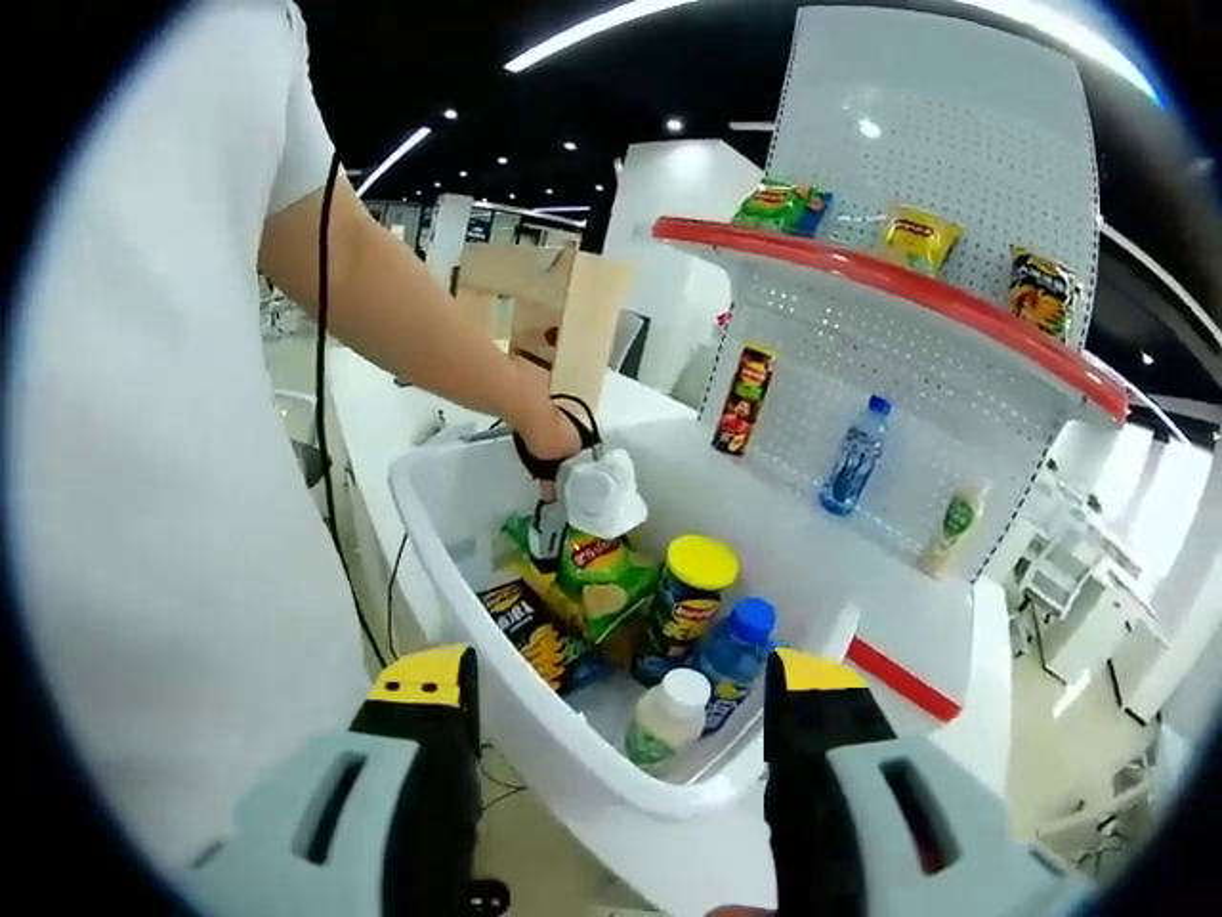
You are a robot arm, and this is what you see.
> I need the width of the yellow lid seen at (x=701, y=562). [centimeters]
6.8
> Given the yellow chip bag seen at (x=919, y=239) and the blue cap seen at (x=753, y=619), return the one closer to the camera.
blue cap
> What's the distance to the yellow lid seen at (x=701, y=562) from the camera position, in centimeters?
36.7
